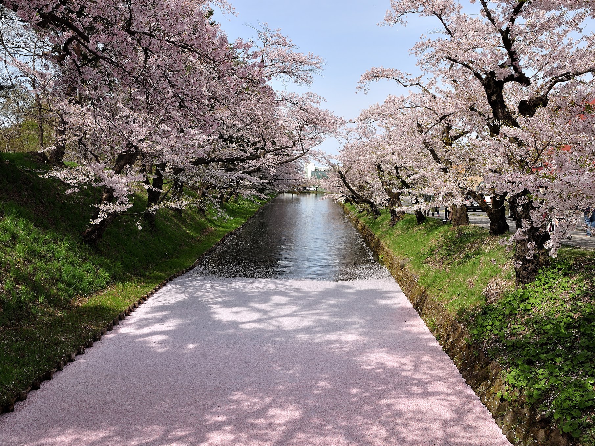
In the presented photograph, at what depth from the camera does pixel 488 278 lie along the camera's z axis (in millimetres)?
8679

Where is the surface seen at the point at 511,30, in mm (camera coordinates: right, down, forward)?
(3927, -3535, 7438)

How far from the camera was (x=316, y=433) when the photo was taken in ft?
15.7

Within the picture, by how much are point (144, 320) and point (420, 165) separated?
1032 centimetres

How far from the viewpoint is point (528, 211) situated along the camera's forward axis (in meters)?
7.47

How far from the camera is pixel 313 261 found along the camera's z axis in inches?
647

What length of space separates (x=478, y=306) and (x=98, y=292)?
28.5 feet

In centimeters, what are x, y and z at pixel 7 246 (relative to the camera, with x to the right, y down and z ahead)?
(-639, 52, 855)

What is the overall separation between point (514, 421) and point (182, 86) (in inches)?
291

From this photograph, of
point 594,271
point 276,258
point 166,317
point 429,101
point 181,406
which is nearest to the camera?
point 181,406

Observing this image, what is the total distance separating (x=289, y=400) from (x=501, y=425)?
269 cm

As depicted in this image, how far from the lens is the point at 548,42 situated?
802 cm

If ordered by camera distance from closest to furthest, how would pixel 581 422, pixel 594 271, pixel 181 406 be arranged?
pixel 581 422
pixel 181 406
pixel 594 271

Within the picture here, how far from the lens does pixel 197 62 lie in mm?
9112

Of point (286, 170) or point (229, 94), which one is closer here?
point (229, 94)

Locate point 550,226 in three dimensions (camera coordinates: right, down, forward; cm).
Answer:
(832, 12, 1337)

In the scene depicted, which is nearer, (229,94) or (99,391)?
(99,391)

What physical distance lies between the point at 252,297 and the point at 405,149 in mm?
7786

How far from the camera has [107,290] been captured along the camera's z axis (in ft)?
33.1

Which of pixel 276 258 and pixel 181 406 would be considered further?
pixel 276 258

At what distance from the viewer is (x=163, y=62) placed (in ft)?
23.9

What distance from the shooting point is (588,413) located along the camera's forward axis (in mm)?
4305

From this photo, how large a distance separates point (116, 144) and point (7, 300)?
6.92 meters
